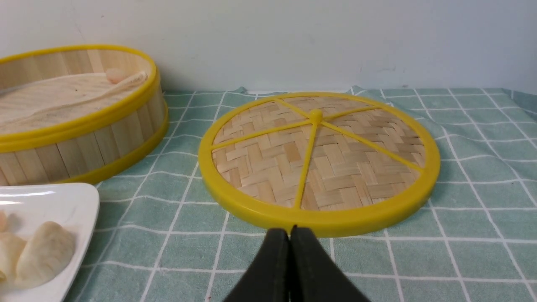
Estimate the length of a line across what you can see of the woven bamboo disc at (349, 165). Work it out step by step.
Physical size ≈ 24.1 cm
Opposite edges: (199, 159), (439, 169)
Size in the image = √((439 - 199)² + (169 - 159)²) = 240 px
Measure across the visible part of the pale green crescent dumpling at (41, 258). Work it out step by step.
Physical size ≈ 3.3 cm
Opposite edges: (25, 245), (59, 272)
Size in the image = √((59 - 25)² + (272 - 245)²) = 43 px
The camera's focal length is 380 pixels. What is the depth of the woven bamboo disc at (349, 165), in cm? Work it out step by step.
Depth = focal length × physical size / size in the image = 380 × 24.1 / 240 = 38.2 cm
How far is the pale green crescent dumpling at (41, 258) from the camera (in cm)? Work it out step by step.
Depth = focal length × physical size / size in the image = 380 × 3.3 / 43 = 29.2 cm
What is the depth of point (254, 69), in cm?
57.6
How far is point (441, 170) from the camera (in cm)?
39.7
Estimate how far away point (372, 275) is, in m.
0.294
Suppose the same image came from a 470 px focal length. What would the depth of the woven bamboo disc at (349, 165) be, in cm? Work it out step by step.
Depth = focal length × physical size / size in the image = 470 × 24.1 / 240 = 47.2 cm
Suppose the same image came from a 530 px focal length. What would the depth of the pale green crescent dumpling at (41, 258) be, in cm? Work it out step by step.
Depth = focal length × physical size / size in the image = 530 × 3.3 / 43 = 40.7 cm
